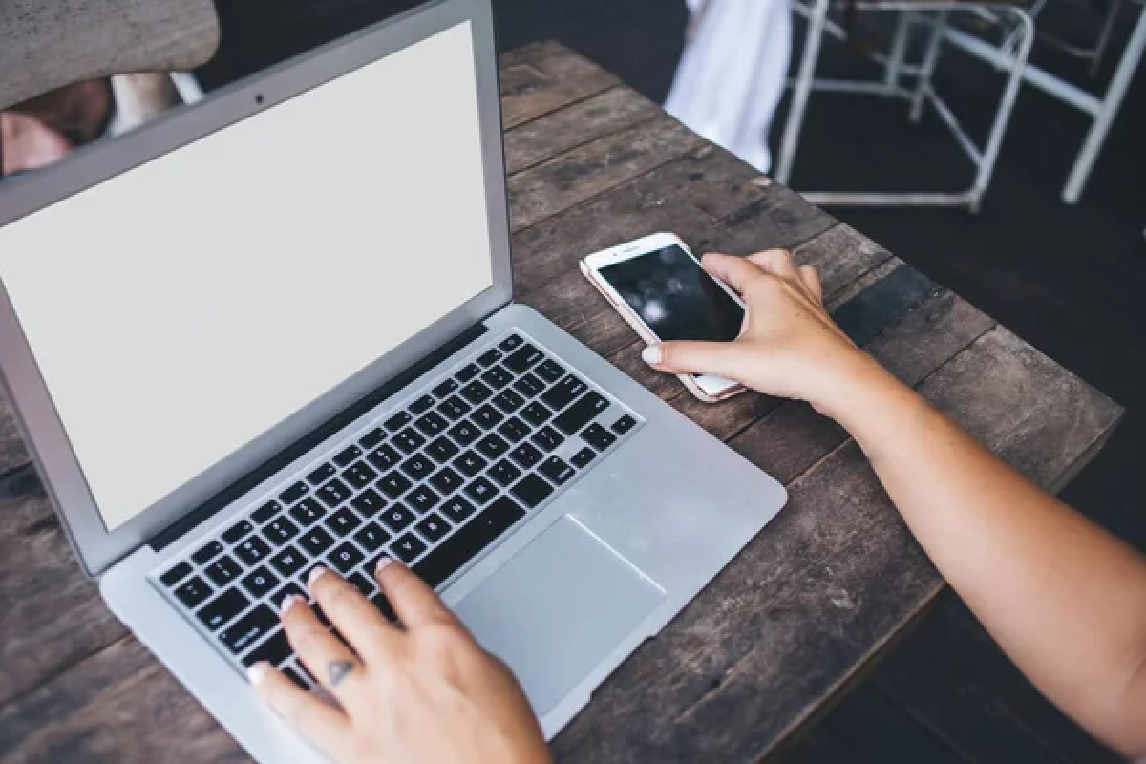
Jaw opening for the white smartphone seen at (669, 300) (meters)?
0.060 m

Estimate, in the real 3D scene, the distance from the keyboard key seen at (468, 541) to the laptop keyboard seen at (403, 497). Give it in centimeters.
4.4 cm

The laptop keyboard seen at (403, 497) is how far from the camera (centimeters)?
85.1 cm

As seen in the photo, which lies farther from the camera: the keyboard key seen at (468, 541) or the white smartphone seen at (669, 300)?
the white smartphone

